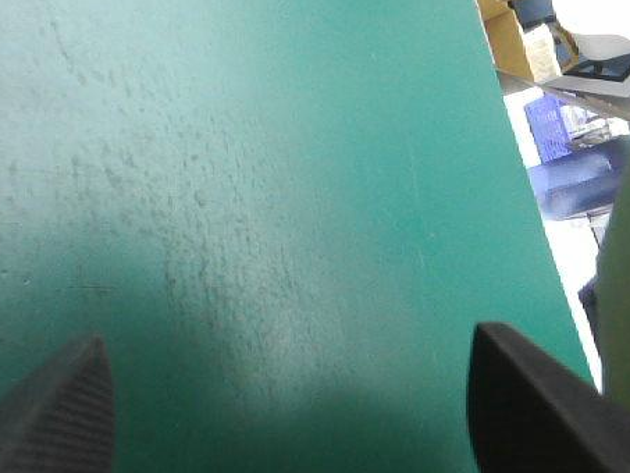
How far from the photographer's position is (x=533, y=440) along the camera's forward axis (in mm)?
96

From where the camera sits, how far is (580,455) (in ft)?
0.272

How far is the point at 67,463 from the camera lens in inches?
3.85

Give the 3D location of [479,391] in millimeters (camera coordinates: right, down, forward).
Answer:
(27, 25, 115)

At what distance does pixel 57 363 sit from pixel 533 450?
0.068 m

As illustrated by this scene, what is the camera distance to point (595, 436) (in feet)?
0.275

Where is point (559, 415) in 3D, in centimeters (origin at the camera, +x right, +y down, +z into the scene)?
(3.0, 2.2, 8.9)

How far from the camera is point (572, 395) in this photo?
0.093m

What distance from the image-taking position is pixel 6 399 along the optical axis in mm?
93

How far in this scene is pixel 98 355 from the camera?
0.356 feet

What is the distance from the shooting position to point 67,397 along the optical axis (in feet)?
0.319

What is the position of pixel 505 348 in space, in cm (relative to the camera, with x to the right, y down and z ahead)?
(2.9, 1.7, 10.7)

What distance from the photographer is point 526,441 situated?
0.322 feet
